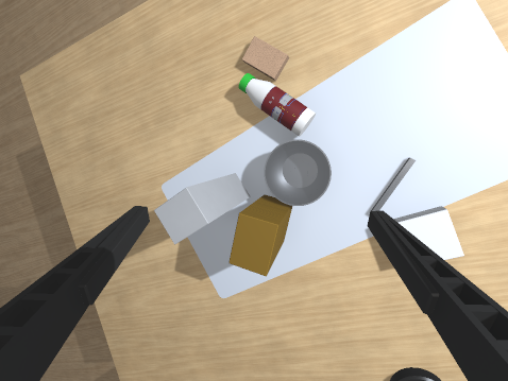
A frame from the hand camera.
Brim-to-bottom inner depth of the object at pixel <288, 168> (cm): 4.4 cm
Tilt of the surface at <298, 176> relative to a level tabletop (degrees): 0°
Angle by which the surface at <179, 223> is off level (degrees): 0°
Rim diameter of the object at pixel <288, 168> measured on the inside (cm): 10.0 cm
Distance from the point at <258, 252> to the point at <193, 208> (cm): 10.3 cm
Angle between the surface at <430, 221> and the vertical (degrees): 90°
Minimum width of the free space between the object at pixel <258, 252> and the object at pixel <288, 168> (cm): 0.6 cm
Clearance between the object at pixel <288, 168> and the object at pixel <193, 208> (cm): 5.1 cm
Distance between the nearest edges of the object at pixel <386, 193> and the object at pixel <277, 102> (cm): 15.8 cm
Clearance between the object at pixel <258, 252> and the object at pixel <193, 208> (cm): 2.4 cm
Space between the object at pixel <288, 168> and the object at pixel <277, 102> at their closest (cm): 0.9 cm
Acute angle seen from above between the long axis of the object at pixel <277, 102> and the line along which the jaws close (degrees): 34°
